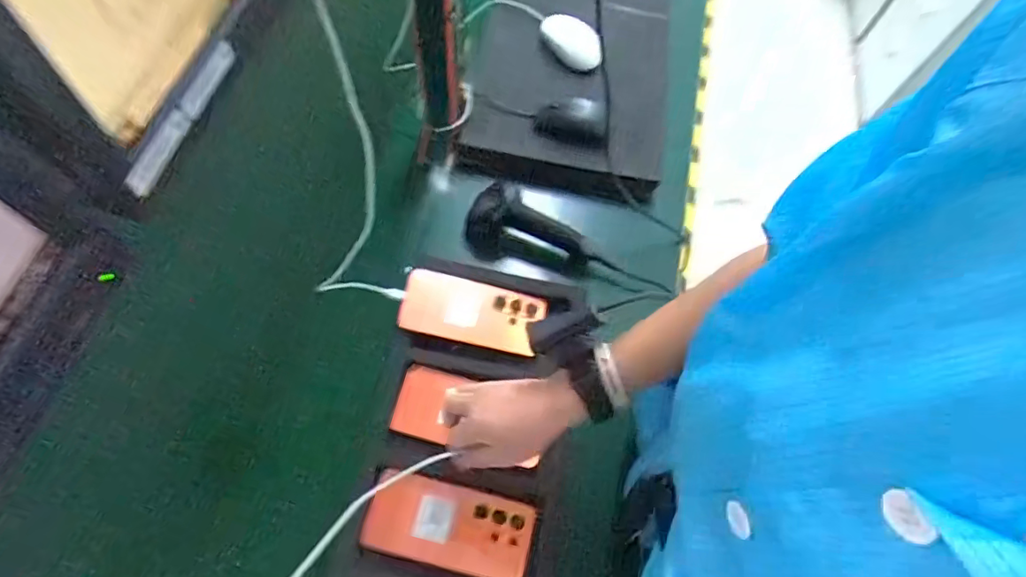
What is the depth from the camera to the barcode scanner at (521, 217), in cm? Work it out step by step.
Edge pixels: (464, 236), (586, 239)
Physical span across the line of sight ~ 16.0 cm
Span in the image = sqrt((586 - 464)**2 + (239 - 236)**2) = 122 px
Focal length ~ 540 px
Depth = focal length * physical span / span in the image = 540 * 16.0 / 122 = 70.8 cm
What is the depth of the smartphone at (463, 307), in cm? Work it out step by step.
Edge pixels: (406, 284), (543, 319)
Physical span across the line of sight ~ 17.2 cm
Span in the image = sqrt((543 - 406)**2 + (319 - 284)**2) = 141 px
Depth = focal length * physical span / span in the image = 540 * 17.2 / 141 = 65.9 cm
